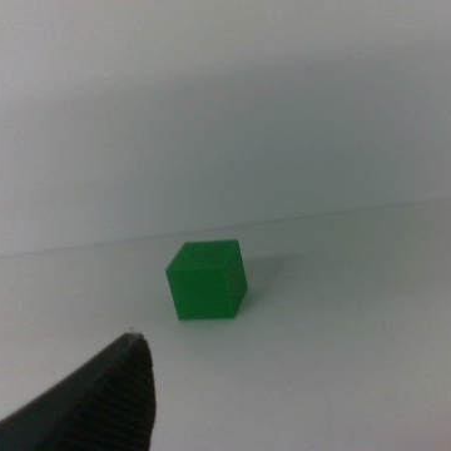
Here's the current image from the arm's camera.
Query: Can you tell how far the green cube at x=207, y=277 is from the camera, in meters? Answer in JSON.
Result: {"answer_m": 0.47}
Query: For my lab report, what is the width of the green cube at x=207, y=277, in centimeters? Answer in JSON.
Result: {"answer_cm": 7}
